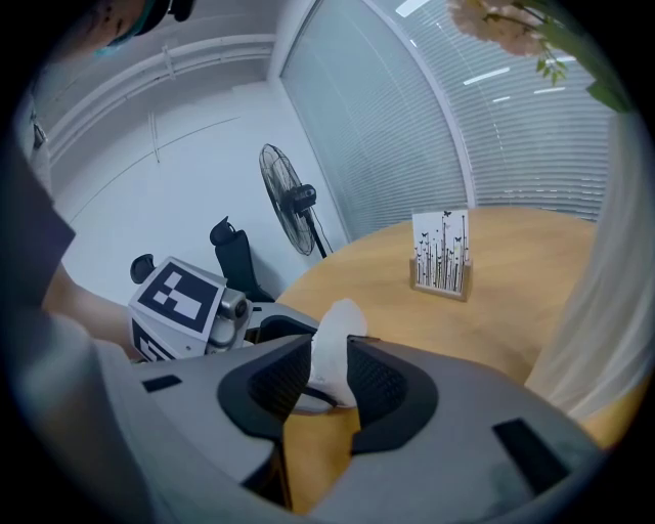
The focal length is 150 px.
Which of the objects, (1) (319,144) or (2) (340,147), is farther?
(1) (319,144)

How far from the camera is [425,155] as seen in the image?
0.58 metres

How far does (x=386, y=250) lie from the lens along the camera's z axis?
0.47m

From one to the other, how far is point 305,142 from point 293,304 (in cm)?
158.2

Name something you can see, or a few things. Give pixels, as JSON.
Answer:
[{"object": "lid", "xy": [335, 344]}]

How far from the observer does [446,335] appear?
16.2 cm

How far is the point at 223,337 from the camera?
10.9 centimetres

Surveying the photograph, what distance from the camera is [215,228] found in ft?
3.59

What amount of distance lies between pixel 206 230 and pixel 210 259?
0.27 metres

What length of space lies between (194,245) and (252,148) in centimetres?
106.7

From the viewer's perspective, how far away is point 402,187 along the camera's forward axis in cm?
78.9

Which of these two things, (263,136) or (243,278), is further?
(263,136)

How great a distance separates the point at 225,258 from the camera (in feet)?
3.83

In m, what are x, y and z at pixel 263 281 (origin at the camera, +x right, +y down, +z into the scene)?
(-0.660, 0.230, 1.497)

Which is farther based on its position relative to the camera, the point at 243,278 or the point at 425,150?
the point at 243,278

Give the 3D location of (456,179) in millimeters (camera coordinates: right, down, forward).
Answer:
(575, -357, 524)

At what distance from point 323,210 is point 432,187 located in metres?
1.01

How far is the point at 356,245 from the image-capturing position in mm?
626
